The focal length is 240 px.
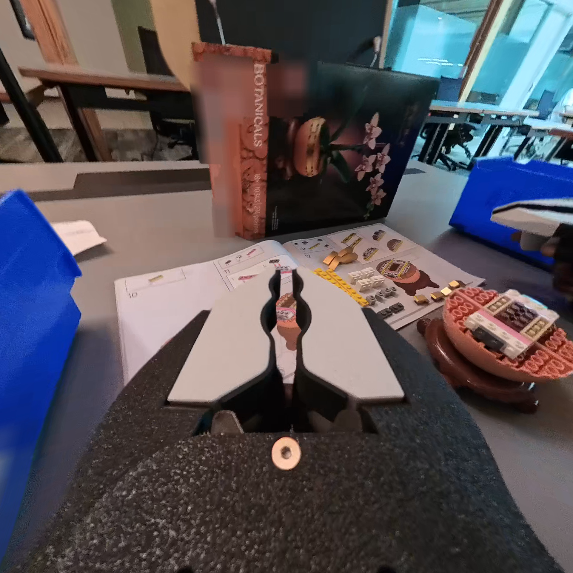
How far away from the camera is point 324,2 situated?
31.9 centimetres

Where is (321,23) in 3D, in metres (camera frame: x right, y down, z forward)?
(0.048, -0.359, 0.328)

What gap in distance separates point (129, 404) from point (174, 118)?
2.33 m

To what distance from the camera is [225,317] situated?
3.60 inches

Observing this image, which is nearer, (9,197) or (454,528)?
(454,528)

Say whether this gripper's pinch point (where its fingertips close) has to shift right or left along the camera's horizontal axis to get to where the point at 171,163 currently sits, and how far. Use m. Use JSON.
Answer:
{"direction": "left", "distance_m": 0.262}

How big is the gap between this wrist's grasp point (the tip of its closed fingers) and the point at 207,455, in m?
0.11

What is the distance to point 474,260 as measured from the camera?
1.142ft

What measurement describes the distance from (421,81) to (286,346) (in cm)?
35.9

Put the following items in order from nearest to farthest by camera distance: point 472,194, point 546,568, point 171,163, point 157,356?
point 546,568
point 157,356
point 472,194
point 171,163

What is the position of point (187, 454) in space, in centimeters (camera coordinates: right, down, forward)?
(-2.1, 3.5, 5.0)

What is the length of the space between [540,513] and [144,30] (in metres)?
2.88

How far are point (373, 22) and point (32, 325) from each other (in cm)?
54.7

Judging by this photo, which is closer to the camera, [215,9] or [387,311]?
[387,311]

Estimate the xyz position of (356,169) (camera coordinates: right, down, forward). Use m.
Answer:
(0.098, -0.162, 0.335)

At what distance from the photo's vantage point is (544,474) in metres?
0.15

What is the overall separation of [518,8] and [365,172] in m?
6.38

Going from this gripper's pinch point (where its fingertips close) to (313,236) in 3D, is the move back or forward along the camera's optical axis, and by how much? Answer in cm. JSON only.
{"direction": "forward", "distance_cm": 21.0}

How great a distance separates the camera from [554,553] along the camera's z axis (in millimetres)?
125

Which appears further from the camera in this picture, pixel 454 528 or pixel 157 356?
pixel 157 356

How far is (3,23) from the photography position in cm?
289.8

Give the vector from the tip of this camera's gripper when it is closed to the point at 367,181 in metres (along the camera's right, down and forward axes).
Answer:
(0.120, -0.147, 0.213)

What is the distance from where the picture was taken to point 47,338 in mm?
150

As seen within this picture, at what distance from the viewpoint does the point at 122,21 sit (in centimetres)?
359.7

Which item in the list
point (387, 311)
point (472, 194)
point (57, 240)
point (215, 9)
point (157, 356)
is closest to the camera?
point (157, 356)

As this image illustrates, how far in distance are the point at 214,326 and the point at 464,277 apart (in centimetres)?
34.1

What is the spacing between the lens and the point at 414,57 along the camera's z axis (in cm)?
393.3
